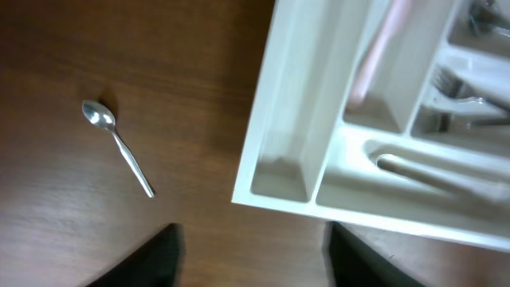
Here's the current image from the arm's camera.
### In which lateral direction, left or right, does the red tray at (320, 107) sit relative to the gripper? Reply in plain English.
This image doesn't seem to have a red tray in it.

